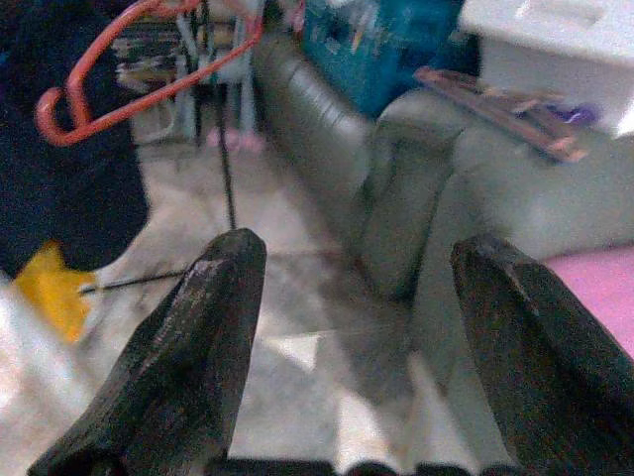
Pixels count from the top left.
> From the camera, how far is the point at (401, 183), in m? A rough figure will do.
Around 0.86 m.
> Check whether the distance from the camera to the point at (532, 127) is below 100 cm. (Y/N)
Y.
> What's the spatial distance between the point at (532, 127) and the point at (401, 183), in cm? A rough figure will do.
Around 29 cm.
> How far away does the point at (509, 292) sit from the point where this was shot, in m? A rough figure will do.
Around 0.07 m.
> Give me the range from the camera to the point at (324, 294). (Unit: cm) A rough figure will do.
Around 109 cm.
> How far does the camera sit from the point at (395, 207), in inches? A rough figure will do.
Around 35 in.
